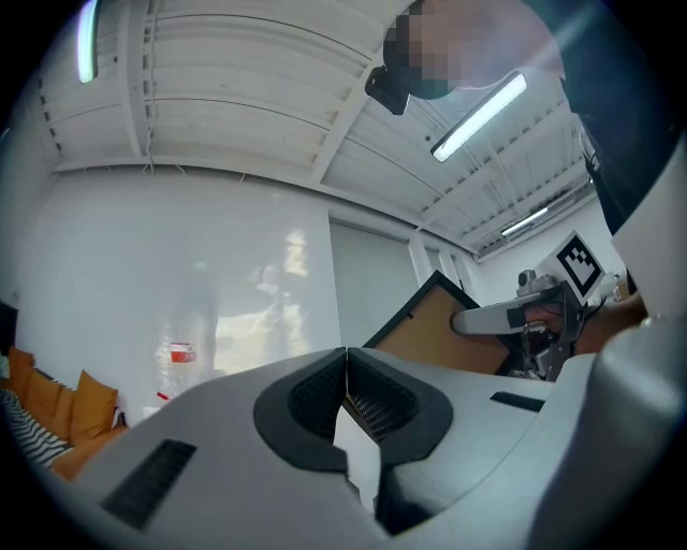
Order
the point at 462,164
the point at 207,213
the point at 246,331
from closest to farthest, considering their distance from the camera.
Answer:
the point at 246,331
the point at 207,213
the point at 462,164

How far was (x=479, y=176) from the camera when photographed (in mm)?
1687

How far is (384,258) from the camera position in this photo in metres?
2.295

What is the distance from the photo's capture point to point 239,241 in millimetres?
1239

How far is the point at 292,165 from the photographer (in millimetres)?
1582

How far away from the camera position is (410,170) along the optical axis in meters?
1.778

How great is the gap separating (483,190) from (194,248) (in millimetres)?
3885

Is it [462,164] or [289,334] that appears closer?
[289,334]

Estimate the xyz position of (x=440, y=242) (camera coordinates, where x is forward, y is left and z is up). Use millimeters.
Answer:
(3099, -2041, 619)

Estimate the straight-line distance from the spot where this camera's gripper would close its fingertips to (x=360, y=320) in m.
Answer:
1.646

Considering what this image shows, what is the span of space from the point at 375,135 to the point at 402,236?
5.549 ft

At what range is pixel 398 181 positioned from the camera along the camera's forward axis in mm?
1930

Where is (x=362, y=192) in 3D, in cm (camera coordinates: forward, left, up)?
(205.1, -24.4, 106.6)

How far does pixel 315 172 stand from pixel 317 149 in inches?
9.68

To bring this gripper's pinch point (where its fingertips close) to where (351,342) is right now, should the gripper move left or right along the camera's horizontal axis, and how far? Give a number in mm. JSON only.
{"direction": "right", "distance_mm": 65}

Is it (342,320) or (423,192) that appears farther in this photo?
(423,192)

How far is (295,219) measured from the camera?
1.604 m

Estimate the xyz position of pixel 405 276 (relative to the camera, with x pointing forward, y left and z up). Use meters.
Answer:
(2.394, -0.938, -0.080)

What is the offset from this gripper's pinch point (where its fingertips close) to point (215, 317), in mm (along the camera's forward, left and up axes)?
(844, 933, -277)

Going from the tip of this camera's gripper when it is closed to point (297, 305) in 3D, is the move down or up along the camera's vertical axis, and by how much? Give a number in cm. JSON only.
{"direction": "down", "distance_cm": 23.3}

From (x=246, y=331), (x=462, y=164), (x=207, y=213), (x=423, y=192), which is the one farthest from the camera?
(x=423, y=192)

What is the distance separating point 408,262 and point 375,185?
134.0cm

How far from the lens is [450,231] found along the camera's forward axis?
317.4cm

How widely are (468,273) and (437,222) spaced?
5.485 feet

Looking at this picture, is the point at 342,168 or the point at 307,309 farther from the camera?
the point at 342,168

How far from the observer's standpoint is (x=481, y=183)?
1.725 m

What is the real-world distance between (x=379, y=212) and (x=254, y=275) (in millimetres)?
1912
